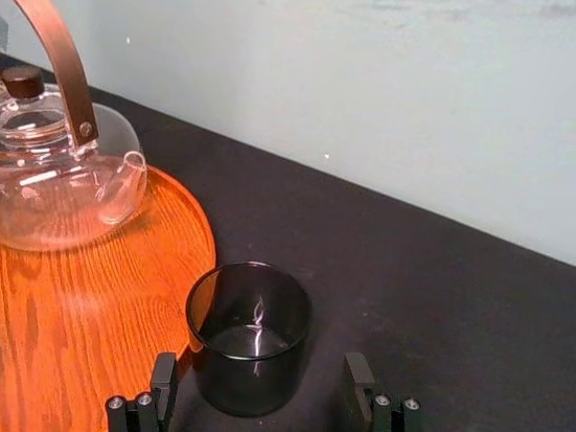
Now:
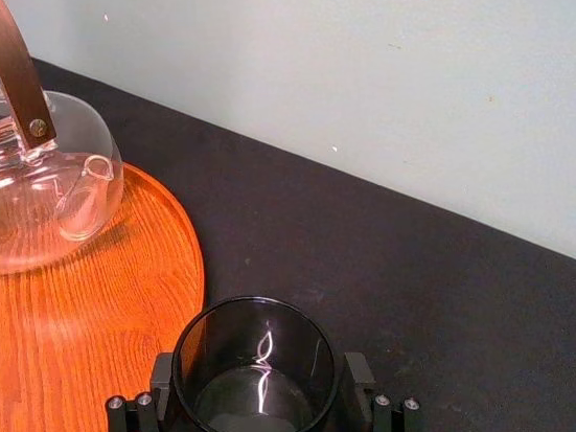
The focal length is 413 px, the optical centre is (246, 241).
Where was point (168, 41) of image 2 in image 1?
[183, 62]
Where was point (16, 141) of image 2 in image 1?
[63, 141]
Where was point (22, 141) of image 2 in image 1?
[73, 140]
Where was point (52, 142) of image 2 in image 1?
[94, 142]
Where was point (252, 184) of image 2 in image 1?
[255, 184]
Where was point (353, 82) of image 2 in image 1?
[341, 98]
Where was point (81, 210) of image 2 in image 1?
[115, 198]
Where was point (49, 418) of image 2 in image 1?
[91, 359]
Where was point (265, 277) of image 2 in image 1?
[265, 258]
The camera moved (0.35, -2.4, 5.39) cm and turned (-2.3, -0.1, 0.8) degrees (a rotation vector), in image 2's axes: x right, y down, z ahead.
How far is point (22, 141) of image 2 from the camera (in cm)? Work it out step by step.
Same point in image 1: (73, 140)
Lens distortion: small
Without the rotation = (73, 140) rotated by (2.3, 0.1, -0.8) degrees = (70, 125)
Disparity in x = 70 - 22 = 48 px
Pixels from centre = 70 - 246 = -176 px
Depth = (focal length × move right - pixels from centre × move ahead) / disparity = (413 × 0.35 - (-176) × 5.39) / 48 = (144.55 - (-948.64)) / 48 = 1093.19 / 48 = 22.8 cm
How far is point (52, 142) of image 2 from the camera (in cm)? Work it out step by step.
Same point in image 1: (94, 142)
Lens distortion: small
Without the rotation = (94, 142) rotated by (2.3, 0.1, -0.8) degrees = (92, 127)
Disparity in x = 92 - 52 = 40 px
Pixels from centre = 92 - 246 = -154 px
Depth = (focal length × move right - pixels from centre × move ahead) / disparity = (413 × 0.35 - (-154) × 5.39) / 40 = (144.55 - (-830.06)) / 40 = 974.61 / 40 = 24.4 cm
